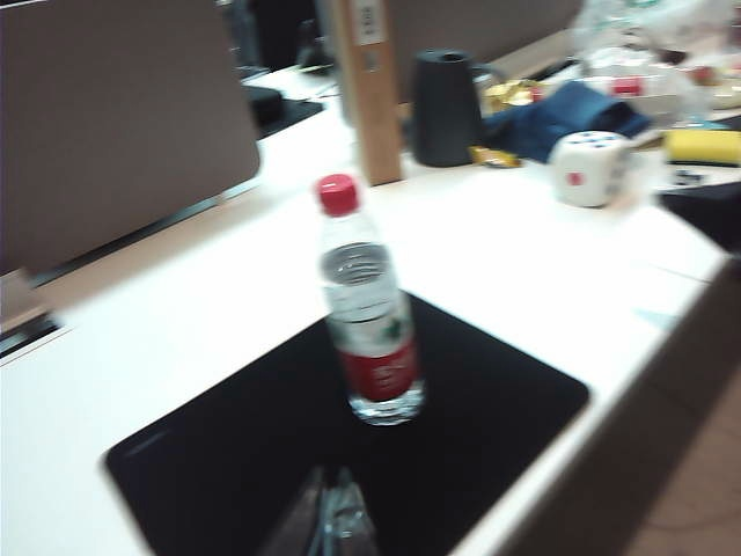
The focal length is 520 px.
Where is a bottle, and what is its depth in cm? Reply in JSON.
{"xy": [368, 321], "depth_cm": 38.7}
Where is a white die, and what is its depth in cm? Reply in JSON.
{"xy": [587, 159], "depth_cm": 69.5}
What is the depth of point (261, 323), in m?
0.614
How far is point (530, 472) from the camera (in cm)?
41.2
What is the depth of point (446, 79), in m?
0.847
